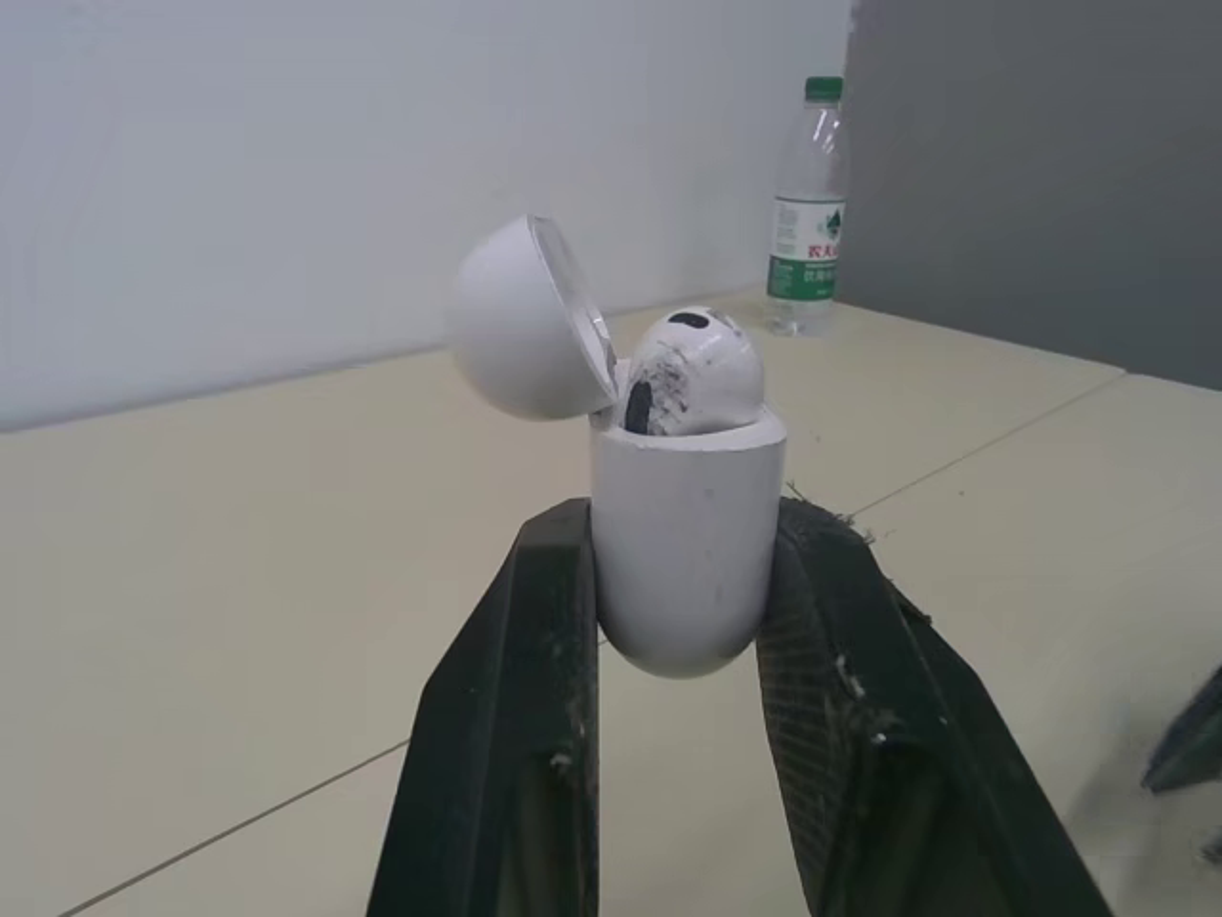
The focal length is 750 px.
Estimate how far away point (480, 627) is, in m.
0.070
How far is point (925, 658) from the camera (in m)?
0.066
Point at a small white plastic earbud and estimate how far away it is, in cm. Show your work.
Location: (694, 371)
Edge pixels: (629, 370), (762, 370)
Apparent span = 762 − 629 = 133 px
Actual span ≈ 1.4 cm
Distance from the camera = focal length × actual span ÷ apparent span = 750 × 1.4 ÷ 133 = 7.9 cm
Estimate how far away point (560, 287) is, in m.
0.073
